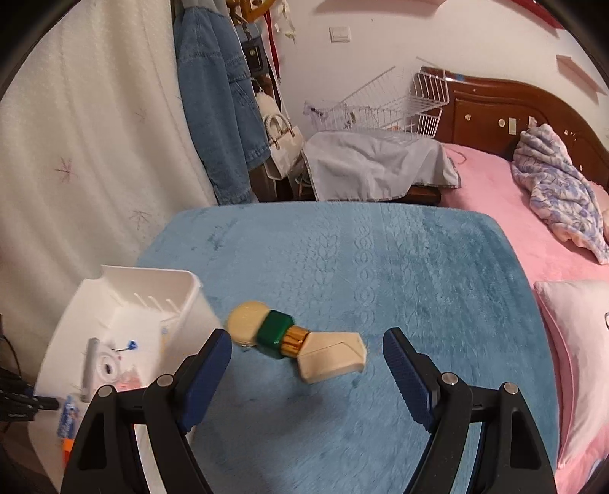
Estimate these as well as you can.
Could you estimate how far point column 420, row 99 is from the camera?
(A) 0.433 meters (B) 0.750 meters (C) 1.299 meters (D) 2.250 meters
(B) 0.750 meters
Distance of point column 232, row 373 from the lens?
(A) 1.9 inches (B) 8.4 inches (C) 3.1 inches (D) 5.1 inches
(B) 8.4 inches
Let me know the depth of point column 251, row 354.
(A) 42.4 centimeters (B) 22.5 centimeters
(B) 22.5 centimeters
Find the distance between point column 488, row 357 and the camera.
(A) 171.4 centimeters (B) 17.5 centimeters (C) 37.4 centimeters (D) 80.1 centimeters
(B) 17.5 centimeters
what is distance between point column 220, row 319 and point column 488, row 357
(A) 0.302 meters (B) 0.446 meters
(A) 0.302 meters
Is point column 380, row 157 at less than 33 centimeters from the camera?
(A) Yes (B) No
(B) No
